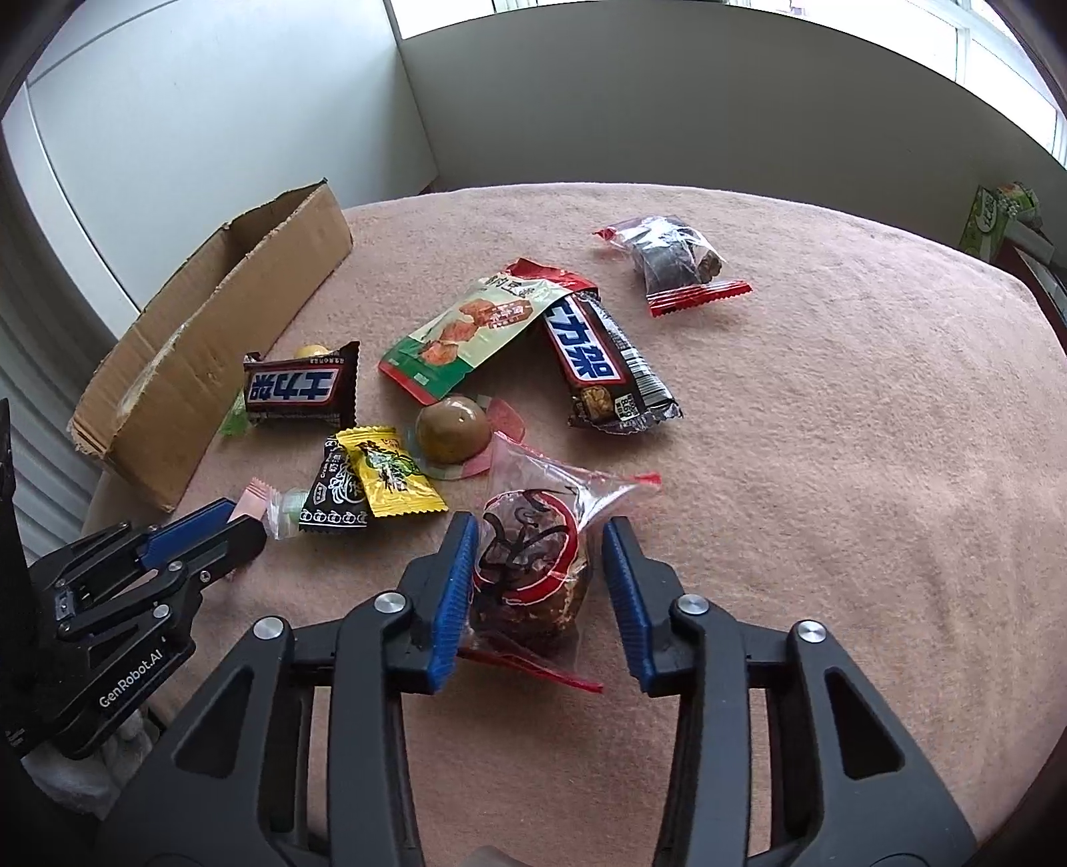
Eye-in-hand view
Question: From this photo, how wide is the brown egg-like snack near (453, 429)? Roughly is fine.
Answer: Around 3 centimeters, I'd say.

Question: In this picture, how far from the camera is the red-edged dark packet near (317, 387)? Roughly is fine.
Answer: Roughly 17 centimeters.

Question: How much is the distance from the red-edged dark packet near (317, 387) to the brown egg-like snack near (453, 429)? Roughly is fine.
Answer: About 7 centimeters, straight-line.

Question: I need to know which of the dark-snack bag near (546, 510) and the box near (198, 371) is farther from the camera.
Answer: That's the box.

Question: Find the distance between the brown egg-like snack near (453, 429) and the camera. Roughly is fine.
Answer: Close to 15 centimeters.

